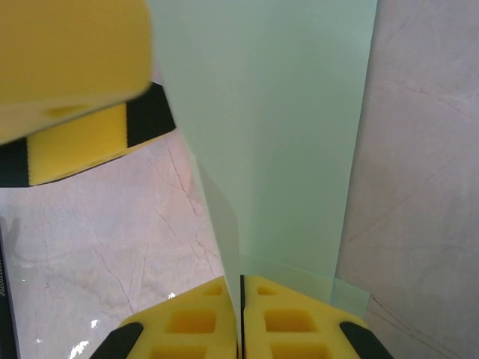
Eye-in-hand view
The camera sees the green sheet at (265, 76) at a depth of 0.116 metres.
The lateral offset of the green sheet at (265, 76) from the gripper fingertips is 0.010 metres to the right.
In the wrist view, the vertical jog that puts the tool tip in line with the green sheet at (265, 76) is 0.058 metres up.
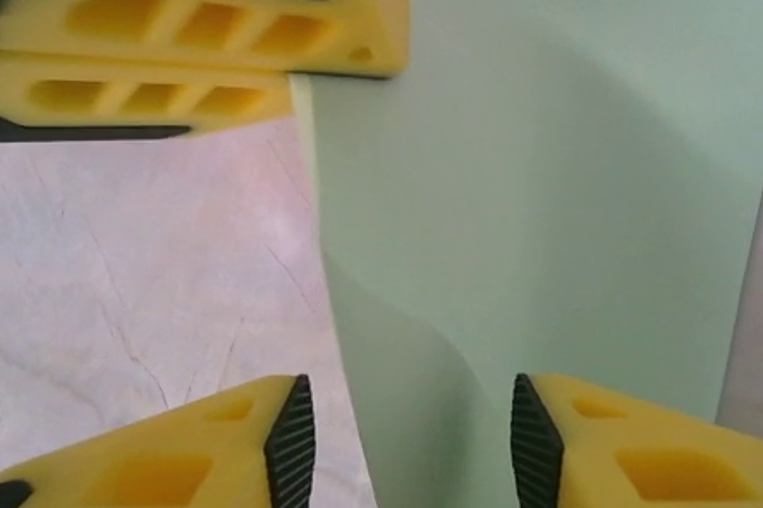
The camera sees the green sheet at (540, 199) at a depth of 0.135 metres.
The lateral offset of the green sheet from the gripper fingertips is 0.026 metres to the right.
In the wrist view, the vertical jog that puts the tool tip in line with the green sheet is 0.005 metres up.
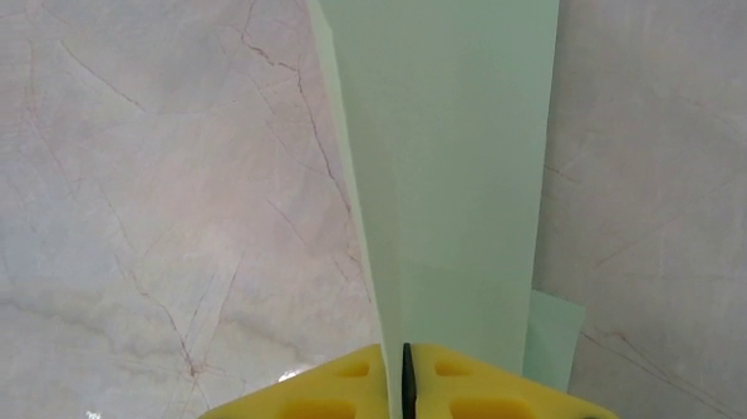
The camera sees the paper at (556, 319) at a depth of 0.115 metres.
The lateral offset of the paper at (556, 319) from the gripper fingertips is 0.036 metres to the right.
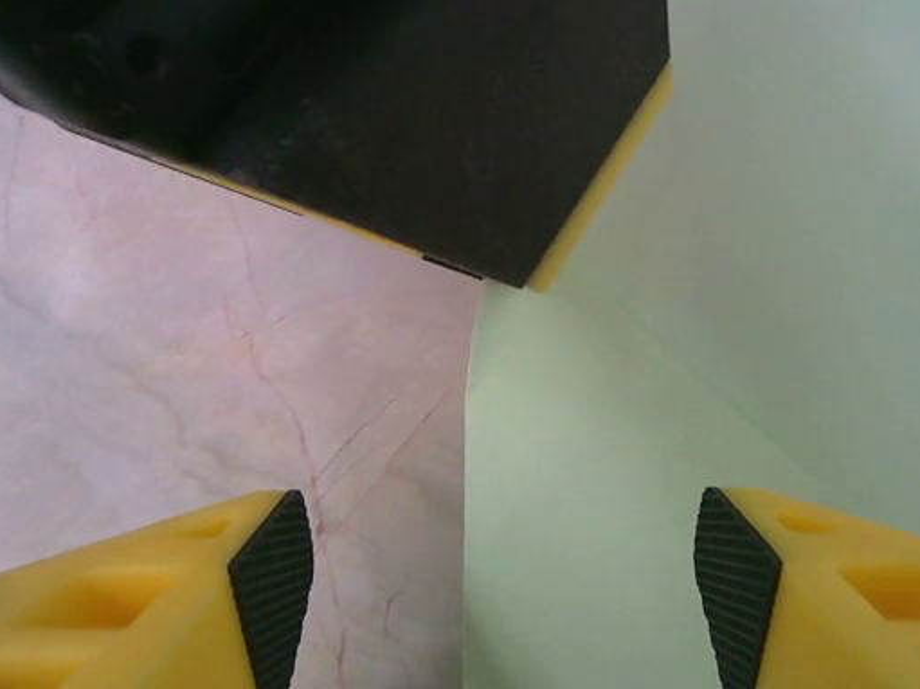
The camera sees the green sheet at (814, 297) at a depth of 0.167 metres.
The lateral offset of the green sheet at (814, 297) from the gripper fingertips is 0.075 metres to the right.
